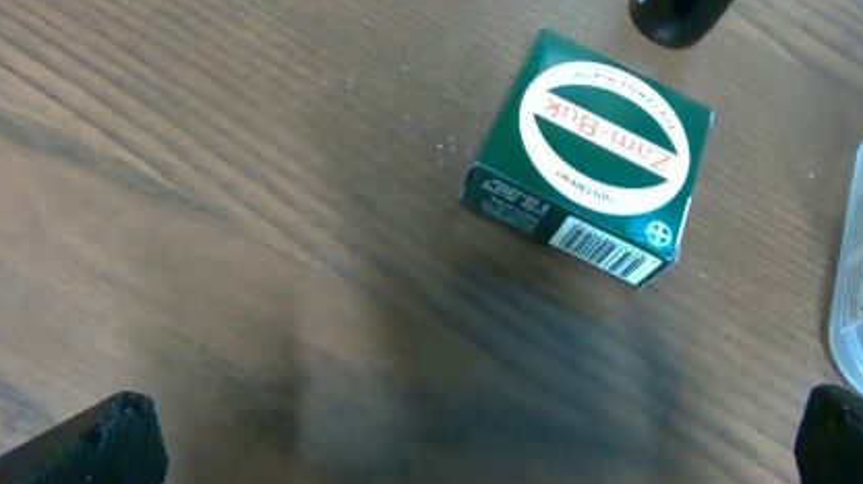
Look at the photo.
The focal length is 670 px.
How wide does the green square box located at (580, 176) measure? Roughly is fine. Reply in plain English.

The width across the green square box located at (580, 176) works out to 6 cm.

